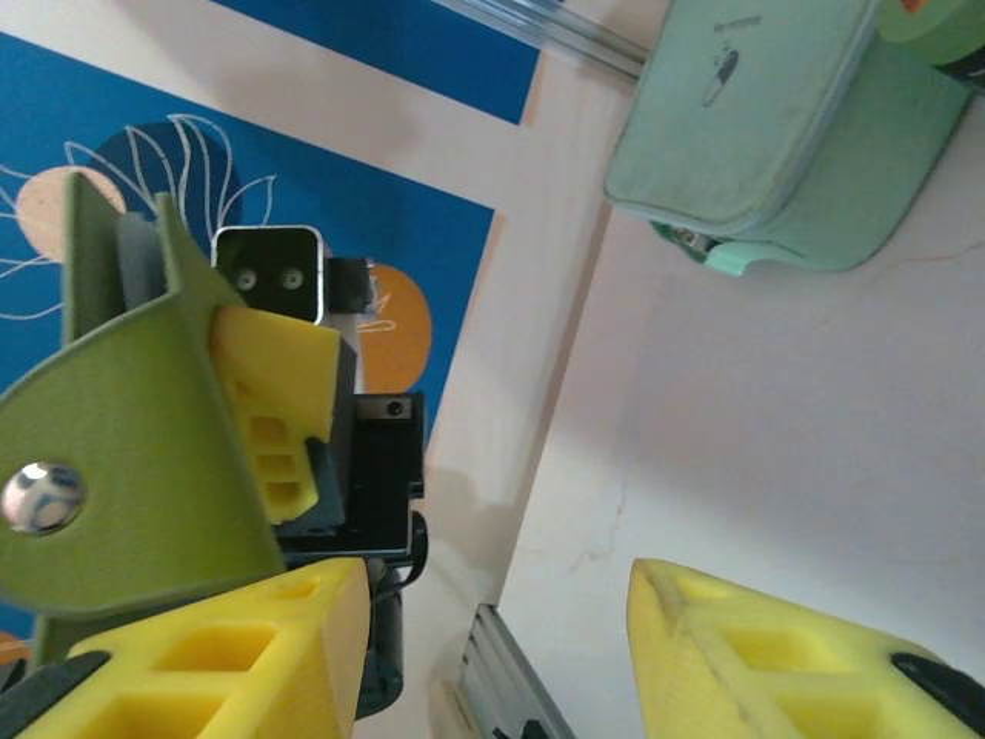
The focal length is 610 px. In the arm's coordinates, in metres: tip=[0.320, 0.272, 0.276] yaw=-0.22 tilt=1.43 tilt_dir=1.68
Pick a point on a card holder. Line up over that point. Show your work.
Card holder: pixel (123, 447)
Spot straight below the gripper: right of the image
Gap right in the image ≈ -0.006 m
Gap up in the image ≈ 0.012 m
Image right, in the arm's axes = (cos(yaw), sin(yaw)) = (cos(-0.22), sin(-0.22)) = (0.976, -0.218)
Image up, in the arm's axes = (-sin(yaw), cos(yaw)) = (0.218, 0.976)
Move = gap right × image right + gap up × image up = -0.006 × (0.976, -0.218) + 0.012 × (0.218, 0.976) = (-0.003, 0.013) m
Target = tip + move = (0.320, 0.272) + (-0.003, 0.013) = (0.317, 0.285) m
Length of the move = √((-0.003)² + 0.013²) = 0.013 m
Already lined up (within 0.02 m)? 0.013 < 0.02, so yes
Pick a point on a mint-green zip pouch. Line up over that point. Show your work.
Mint-green zip pouch: pixel (770, 139)
Spot straight below the gripper: right of the image
Gap right in the image ≈ 0.000 m
Gap up in the image ≈ 0.291 m
Image right, in the arm's axes = (cos(yaw), sin(yaw)) = (cos(-0.22), sin(-0.22)) = (0.976, -0.218)
Image up, in the arm's axes = (-sin(yaw), cos(yaw)) = (0.218, 0.976)
Move = gap right × image right + gap up × image up = 0.000 × (0.976, -0.218) + 0.291 × (0.218, 0.976) = (0.063, 0.284) m
Target = tip + move = (0.320, 0.272) + (0.063, 0.284) = (0.383, 0.556) m
Length of the move = √(0.063² + 0.284²) = 0.291 m
Already lined up (within 0.02 m)? 0.291 ≥ 0.02, so no
